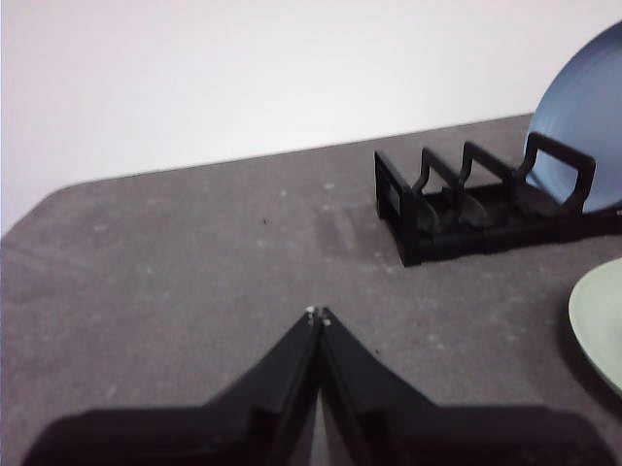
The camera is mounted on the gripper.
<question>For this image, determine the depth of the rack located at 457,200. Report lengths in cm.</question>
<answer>Its depth is about 43.6cm.</answer>
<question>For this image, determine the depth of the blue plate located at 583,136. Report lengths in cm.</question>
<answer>Its depth is about 46.5cm.</answer>
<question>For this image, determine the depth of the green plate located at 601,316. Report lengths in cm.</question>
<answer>Its depth is about 30.8cm.</answer>
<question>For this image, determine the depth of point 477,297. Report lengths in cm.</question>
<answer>Its depth is about 35.9cm.</answer>
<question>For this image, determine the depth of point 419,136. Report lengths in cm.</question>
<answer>Its depth is about 76.9cm.</answer>
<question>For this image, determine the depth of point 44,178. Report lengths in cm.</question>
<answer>Its depth is about 72.6cm.</answer>
